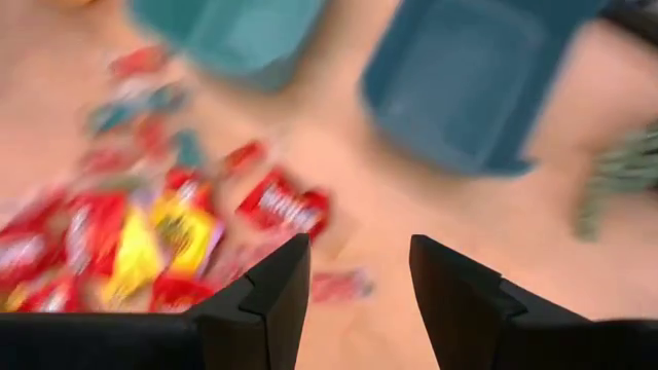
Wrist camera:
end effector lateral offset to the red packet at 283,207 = 53 mm to the left
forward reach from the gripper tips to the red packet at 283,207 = 185 mm
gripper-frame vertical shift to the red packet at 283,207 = 69 mm down
